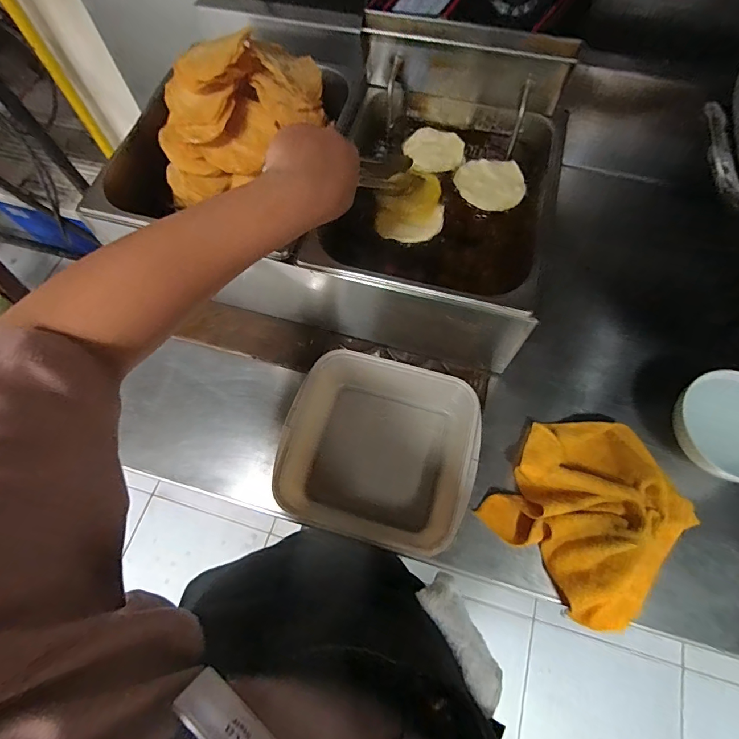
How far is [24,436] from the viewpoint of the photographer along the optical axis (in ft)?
0.626

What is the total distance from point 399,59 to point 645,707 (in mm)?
1655

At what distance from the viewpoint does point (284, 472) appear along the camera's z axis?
0.459m

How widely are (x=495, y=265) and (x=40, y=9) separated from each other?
42.15 inches

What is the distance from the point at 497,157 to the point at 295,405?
431 mm

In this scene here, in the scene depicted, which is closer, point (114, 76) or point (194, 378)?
point (194, 378)

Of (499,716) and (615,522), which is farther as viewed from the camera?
(499,716)

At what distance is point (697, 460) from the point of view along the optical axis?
484 mm

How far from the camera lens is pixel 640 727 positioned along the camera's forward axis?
117.5 centimetres

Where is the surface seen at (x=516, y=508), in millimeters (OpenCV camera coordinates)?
(168, 159, 485)

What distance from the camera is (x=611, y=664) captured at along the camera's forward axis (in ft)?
3.926

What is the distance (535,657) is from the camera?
47.72 inches

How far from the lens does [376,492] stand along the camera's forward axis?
512 millimetres

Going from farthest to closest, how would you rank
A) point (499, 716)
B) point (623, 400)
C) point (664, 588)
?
point (499, 716) > point (623, 400) > point (664, 588)

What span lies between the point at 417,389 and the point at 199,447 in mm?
288

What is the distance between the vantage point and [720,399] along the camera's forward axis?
1.590 feet

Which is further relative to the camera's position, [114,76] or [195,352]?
[114,76]

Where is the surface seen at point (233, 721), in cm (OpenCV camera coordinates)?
(-5.4, 13.9, 16.7)

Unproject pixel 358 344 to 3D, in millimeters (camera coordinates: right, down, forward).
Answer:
(-15, -36, 600)

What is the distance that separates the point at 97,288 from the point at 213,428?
32.2 cm

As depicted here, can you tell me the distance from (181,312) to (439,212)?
35.4 centimetres

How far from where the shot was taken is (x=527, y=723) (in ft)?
3.827

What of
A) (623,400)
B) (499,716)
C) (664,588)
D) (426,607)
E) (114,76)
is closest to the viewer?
(426,607)
